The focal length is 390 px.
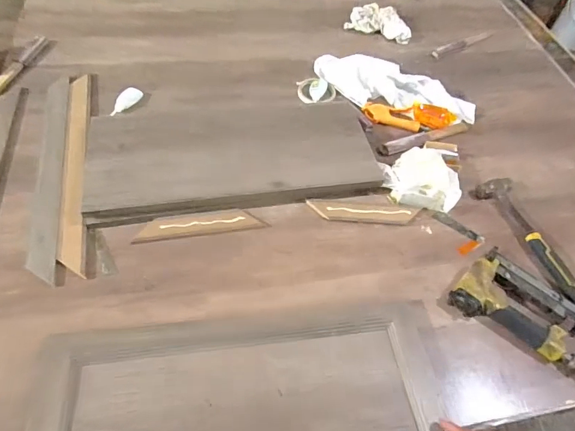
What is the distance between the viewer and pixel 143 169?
69.3 centimetres

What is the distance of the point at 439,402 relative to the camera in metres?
0.545

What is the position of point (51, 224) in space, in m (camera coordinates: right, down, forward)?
(-0.411, 0.016, 0.680)

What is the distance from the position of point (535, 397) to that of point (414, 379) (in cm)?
19.1

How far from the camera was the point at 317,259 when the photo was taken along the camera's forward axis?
0.676 m

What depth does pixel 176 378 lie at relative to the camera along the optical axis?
1.744 feet

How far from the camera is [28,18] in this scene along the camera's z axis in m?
0.934

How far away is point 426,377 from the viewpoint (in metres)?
0.564

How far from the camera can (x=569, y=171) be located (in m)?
0.837

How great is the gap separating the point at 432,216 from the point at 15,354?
72.9 centimetres

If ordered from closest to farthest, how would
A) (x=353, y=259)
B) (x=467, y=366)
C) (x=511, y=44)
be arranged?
(x=467, y=366) < (x=353, y=259) < (x=511, y=44)

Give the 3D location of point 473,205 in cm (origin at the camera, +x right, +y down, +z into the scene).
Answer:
(37.8, -2.1, 79.4)

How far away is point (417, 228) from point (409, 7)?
799 mm

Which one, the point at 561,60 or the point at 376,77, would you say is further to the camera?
the point at 561,60

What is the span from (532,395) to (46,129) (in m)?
0.992

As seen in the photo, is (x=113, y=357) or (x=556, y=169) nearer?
(x=113, y=357)

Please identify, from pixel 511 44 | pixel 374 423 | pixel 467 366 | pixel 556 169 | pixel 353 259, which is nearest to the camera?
pixel 374 423

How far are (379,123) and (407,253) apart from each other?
0.336m

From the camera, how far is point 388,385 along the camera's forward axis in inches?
21.85

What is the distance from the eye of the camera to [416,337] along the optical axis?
0.605 metres

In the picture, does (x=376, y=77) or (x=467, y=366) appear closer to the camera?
(x=467, y=366)

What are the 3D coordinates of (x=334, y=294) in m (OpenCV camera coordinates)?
(0.078, 0.133, 0.651)

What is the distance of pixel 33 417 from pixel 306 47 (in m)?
0.953
